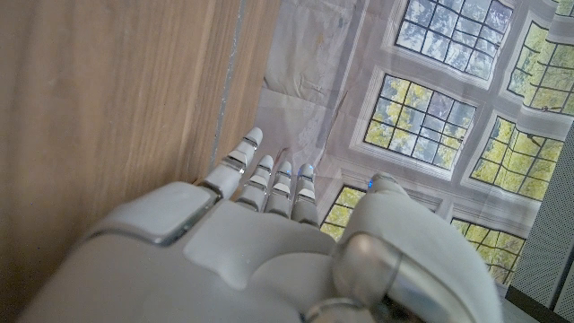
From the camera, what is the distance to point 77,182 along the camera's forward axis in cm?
9.2

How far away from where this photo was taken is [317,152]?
51.5 centimetres

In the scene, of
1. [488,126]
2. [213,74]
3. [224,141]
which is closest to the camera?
[213,74]

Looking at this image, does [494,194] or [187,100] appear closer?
[187,100]

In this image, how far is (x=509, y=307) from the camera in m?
1.05

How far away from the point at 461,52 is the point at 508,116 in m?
0.22

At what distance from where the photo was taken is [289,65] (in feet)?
1.62

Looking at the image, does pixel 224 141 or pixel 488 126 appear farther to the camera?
pixel 488 126

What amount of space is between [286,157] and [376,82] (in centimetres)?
28.2

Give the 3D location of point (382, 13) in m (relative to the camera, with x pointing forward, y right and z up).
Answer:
(0.476, 0.220, 0.341)

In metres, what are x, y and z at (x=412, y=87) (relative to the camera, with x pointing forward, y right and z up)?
(0.499, 0.304, 0.187)

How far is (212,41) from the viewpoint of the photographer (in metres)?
0.19

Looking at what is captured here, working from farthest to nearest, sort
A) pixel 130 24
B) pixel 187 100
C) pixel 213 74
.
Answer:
pixel 213 74 → pixel 187 100 → pixel 130 24

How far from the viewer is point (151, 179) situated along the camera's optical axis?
0.15 m

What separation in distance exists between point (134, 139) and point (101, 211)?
40 millimetres

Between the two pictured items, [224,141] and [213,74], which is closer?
[213,74]

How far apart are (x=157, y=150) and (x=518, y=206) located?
0.92 metres

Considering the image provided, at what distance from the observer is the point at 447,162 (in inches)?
21.25

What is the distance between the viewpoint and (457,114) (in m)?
0.52

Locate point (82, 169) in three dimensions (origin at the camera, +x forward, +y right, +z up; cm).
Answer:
(9.3, -9.7, 0.0)

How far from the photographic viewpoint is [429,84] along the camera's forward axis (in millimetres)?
501

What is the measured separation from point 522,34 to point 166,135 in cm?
82.8

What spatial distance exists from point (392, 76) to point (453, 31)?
0.18 metres
